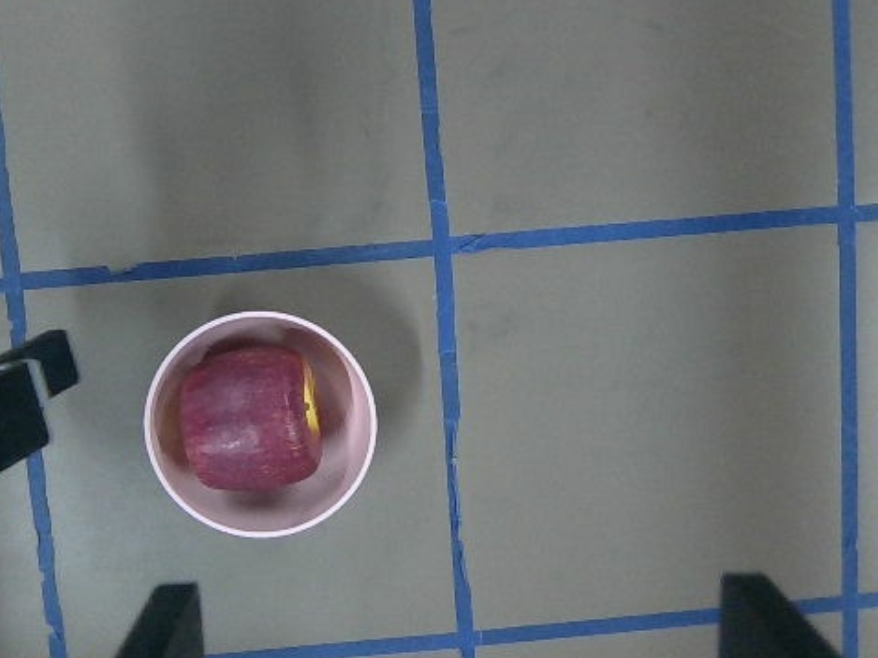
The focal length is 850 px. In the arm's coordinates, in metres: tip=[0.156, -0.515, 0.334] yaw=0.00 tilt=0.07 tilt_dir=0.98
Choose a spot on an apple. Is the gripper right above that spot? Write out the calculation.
Apple: pixel (244, 420)
Where the gripper would land: (396, 366)
Error right in the image ≈ -0.078 m
Error up in the image ≈ -0.016 m
Image right, in the arm's axes = (cos(yaw), sin(yaw)) = (cos(0.00), sin(0.00)) = (1.000, 0.000)
Image up, in the arm's axes = (-sin(yaw), cos(yaw)) = (0.000, 1.000)
Move = error right × image right + error up × image up = -0.078 × (1.000, 0.000) + (-0.016) × (0.000, 1.000) = (-0.078, -0.016) m
Target = tip + move = (0.156, -0.515) + (-0.078, -0.016) = (0.078, -0.531) m
Length of the move = √((-0.078)² + (-0.016)²) = 0.080 m
Lined up (within 0.02 m)? 0.080 ≥ 0.02, so no
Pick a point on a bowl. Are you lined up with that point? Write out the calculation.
Bowl: pixel (354, 464)
Where the gripper would land: (396, 366)
Error right in the image ≈ -0.025 m
Error up in the image ≈ -0.049 m
Image right, in the arm's axes = (cos(yaw), sin(yaw)) = (cos(0.00), sin(0.00)) = (1.000, 0.000)
Image up, in the arm's axes = (-sin(yaw), cos(yaw)) = (0.000, 1.000)
Move = error right × image right + error up × image up = -0.025 × (1.000, 0.000) + (-0.049) × (0.000, 1.000) = (-0.025, -0.049) m
Target = tip + move = (0.156, -0.515) + (-0.025, -0.049) = (0.131, -0.564) m
Length of the move = √((-0.025)² + (-0.049)²) = 0.055 m
Lined up (within 0.02 m)? 0.055 ≥ 0.02, so no
